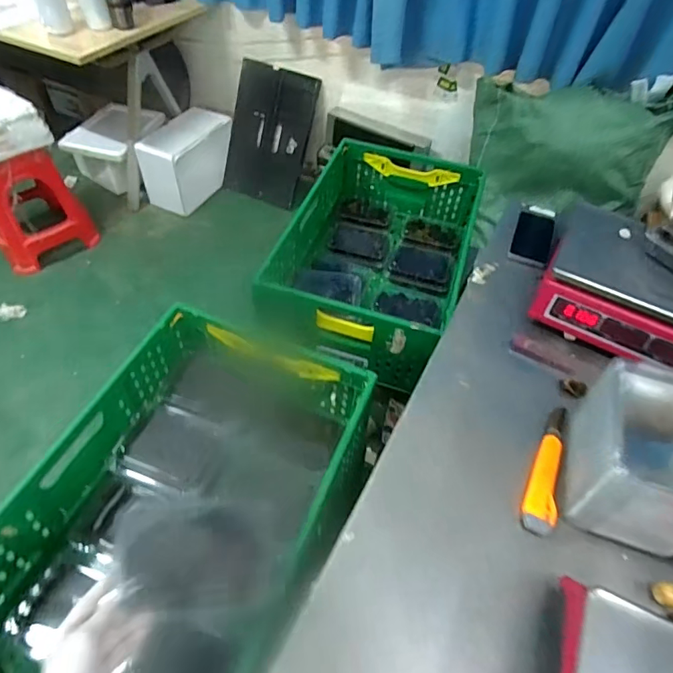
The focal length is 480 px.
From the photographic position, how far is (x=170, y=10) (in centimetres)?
207.8

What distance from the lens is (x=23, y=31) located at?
5.803 feet

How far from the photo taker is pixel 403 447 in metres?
0.664

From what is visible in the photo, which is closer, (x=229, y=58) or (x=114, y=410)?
(x=114, y=410)

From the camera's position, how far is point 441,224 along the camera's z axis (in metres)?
1.428

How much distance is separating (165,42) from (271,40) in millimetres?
480

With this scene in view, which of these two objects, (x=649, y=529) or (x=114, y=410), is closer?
(x=649, y=529)

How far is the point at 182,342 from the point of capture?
92.7 centimetres

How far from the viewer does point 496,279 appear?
2.952 feet

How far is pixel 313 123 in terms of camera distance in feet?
7.498

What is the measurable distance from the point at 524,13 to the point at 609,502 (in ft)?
6.145

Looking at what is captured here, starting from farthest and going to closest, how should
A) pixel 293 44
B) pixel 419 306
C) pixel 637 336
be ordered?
pixel 293 44 > pixel 419 306 > pixel 637 336

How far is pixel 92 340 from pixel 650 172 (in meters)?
2.384

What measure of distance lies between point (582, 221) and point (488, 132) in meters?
1.124

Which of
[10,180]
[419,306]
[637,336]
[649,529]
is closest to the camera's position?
[649,529]

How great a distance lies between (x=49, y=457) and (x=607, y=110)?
2.023 m

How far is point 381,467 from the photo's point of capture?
646mm

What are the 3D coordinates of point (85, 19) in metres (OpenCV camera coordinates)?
(-0.931, -1.176, 1.768)

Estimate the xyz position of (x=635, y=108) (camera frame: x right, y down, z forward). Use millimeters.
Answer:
(1127, -859, 1796)

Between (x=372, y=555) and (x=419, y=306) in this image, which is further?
(x=419, y=306)

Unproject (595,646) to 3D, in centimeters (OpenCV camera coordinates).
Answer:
(23.5, 28.1, 43.2)

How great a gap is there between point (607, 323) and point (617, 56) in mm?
1501

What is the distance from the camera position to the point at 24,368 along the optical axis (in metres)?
1.605
